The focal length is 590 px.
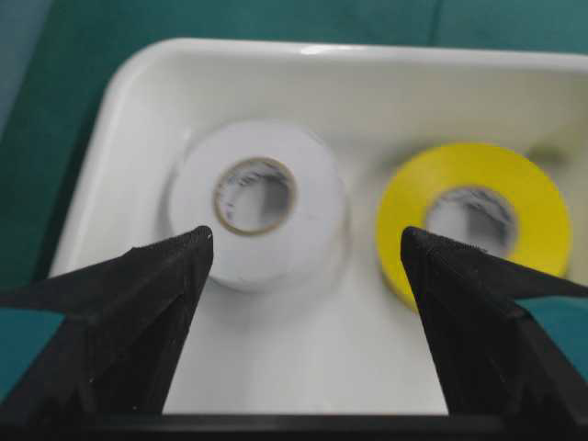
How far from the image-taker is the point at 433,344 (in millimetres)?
141

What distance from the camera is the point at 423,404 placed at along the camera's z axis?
0.743 ft

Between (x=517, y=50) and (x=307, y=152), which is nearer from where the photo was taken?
(x=307, y=152)

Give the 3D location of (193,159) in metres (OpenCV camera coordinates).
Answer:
(-0.039, -0.025, 0.254)

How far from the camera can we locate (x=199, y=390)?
24.1 cm

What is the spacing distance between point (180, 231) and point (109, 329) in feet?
0.483

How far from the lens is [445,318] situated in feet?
0.455

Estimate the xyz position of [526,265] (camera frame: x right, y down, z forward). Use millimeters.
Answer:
(91, 18, 219)

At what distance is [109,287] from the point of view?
109 millimetres

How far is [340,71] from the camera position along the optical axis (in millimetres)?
232

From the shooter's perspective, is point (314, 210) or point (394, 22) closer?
point (314, 210)

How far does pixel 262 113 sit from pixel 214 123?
24mm

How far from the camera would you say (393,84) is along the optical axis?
235 mm

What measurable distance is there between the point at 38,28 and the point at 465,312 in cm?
27.3

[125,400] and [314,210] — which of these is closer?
[125,400]

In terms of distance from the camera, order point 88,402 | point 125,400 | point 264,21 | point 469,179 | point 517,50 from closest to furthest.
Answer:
point 88,402
point 125,400
point 469,179
point 517,50
point 264,21

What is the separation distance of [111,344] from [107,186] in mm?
139

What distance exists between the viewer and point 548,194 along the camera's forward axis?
0.226m

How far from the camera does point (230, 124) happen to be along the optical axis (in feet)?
0.836

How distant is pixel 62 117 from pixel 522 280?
24.7 centimetres

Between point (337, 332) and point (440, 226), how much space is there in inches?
2.42

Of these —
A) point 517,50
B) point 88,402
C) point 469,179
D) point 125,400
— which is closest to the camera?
point 88,402

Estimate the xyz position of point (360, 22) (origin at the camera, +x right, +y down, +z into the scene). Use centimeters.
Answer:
(3.7, -9.5, 28.6)
